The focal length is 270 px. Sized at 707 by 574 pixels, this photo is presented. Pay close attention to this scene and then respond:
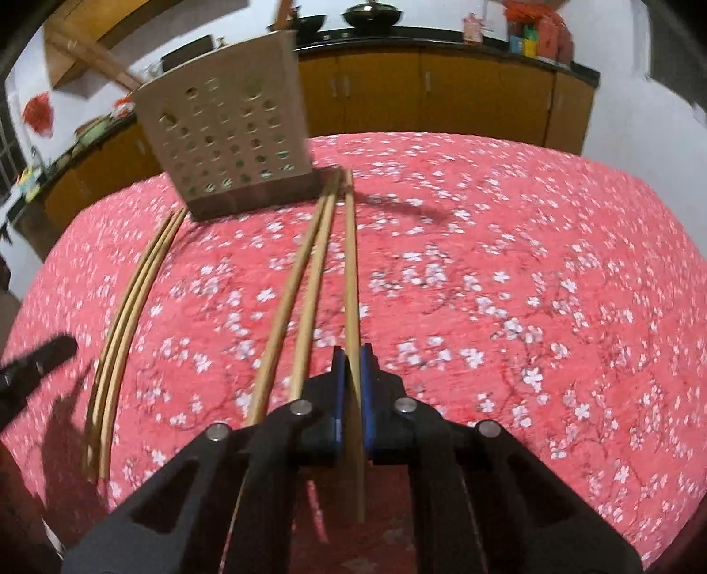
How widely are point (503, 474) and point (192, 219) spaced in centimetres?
29.0

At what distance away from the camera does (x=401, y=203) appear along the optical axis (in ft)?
0.68

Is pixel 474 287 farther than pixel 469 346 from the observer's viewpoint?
Yes

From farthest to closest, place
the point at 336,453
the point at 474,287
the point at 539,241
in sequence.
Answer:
the point at 539,241, the point at 474,287, the point at 336,453

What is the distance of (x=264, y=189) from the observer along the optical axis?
21.2 cm

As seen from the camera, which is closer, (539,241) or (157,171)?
(539,241)

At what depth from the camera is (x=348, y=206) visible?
20.8 cm

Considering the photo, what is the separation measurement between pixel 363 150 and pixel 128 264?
0.28 m

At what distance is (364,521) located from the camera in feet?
0.27

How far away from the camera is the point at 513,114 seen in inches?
41.48

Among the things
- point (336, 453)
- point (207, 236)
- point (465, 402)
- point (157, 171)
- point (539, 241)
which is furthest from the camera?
point (157, 171)

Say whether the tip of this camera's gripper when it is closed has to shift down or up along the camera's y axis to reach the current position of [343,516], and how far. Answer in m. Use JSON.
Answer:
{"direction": "down", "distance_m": 0.060}

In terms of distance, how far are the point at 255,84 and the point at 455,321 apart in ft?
0.65

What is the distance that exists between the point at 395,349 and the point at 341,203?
0.13 metres

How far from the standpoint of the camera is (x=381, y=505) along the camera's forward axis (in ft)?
0.28

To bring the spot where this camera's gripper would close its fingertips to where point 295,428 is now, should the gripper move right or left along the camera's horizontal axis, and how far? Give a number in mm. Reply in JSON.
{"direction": "left", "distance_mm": 18}

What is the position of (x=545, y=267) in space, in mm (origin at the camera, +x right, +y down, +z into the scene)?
(135, -14, 155)

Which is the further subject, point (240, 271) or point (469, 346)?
point (240, 271)

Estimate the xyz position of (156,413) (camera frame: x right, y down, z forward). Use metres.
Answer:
(-0.114, 0.073, 0.115)

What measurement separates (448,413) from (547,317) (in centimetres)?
8.6

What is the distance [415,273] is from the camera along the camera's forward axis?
0.530ft

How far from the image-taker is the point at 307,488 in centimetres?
9.4

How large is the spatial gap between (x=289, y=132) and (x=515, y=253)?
18.5 cm

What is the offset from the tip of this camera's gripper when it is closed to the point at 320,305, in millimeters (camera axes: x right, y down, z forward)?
(-19, -27, 24)

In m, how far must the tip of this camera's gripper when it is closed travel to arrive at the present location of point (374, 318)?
0.03

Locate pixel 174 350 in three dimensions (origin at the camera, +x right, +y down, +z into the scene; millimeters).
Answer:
(-111, 39, 141)

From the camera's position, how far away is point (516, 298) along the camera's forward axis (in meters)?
0.14
